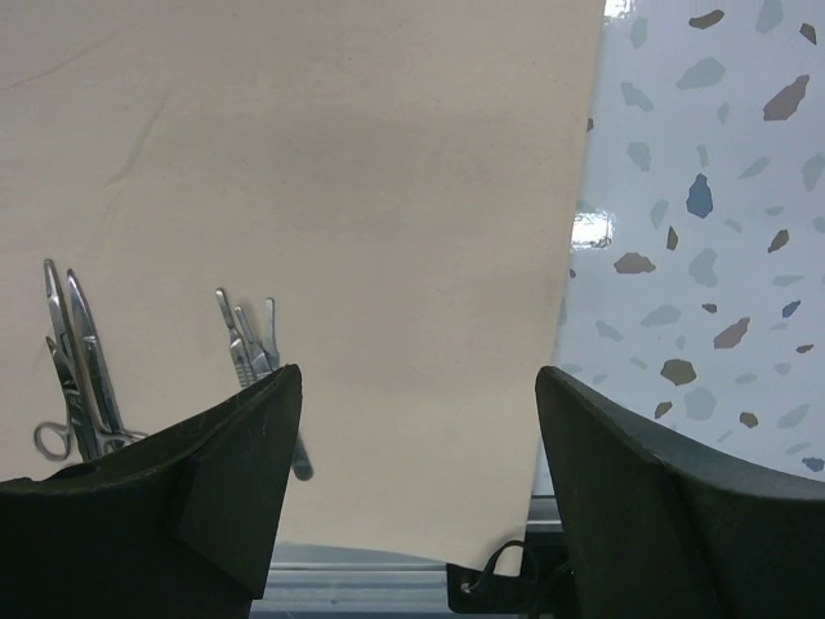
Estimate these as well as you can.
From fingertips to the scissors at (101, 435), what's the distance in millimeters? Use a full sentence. The scissors at (101, 435) lies roughly 267 mm from the fingertips.
